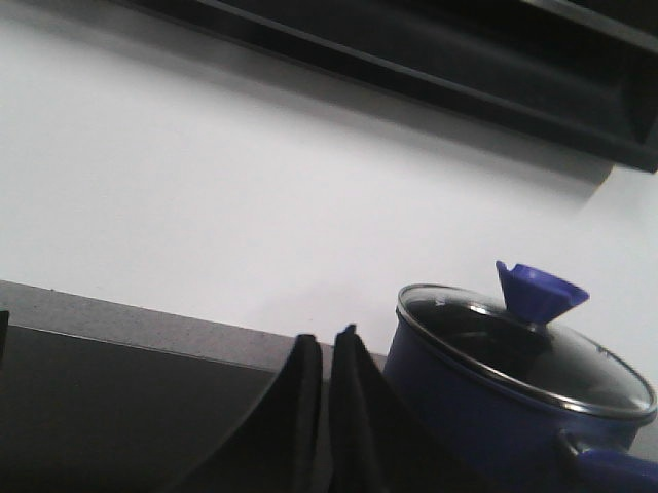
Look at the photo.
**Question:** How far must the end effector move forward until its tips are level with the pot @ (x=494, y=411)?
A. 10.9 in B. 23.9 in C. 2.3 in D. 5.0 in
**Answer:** D

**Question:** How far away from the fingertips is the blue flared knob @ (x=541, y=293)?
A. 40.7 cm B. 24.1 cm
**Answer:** B

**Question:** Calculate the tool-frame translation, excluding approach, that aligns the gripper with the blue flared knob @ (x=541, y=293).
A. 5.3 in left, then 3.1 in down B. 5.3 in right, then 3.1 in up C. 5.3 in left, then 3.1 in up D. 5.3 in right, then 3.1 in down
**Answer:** D

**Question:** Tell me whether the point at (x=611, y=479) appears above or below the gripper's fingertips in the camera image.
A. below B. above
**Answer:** A

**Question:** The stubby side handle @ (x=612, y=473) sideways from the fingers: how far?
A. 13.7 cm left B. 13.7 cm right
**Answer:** B

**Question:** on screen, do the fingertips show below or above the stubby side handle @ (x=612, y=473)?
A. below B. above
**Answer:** B

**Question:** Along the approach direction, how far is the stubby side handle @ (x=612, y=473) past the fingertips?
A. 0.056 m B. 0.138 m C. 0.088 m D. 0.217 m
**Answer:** C

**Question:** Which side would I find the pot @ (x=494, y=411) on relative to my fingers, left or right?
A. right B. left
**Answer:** A

